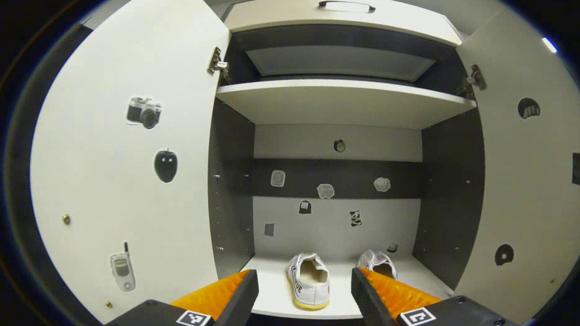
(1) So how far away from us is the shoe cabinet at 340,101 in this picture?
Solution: Close to 14.6 inches.
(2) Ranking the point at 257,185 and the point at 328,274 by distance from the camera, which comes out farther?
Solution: The point at 257,185 is more distant.
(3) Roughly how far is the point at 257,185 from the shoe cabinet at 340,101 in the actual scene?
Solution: That's roughly 13.4 inches.
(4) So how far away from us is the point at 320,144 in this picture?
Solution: 21.3 inches or so.
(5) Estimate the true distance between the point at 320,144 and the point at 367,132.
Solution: Approximately 5.5 inches.
